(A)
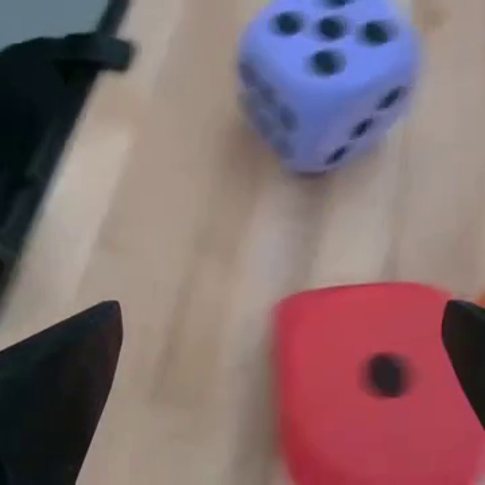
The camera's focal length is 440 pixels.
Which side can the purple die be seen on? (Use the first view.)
right
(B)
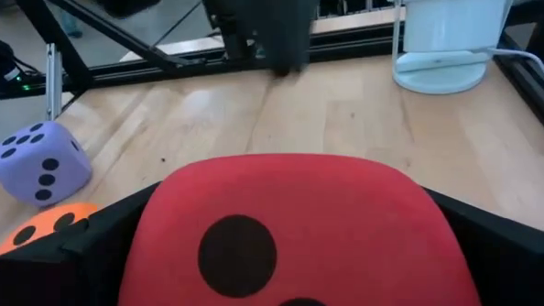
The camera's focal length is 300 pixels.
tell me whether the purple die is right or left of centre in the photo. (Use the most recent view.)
left
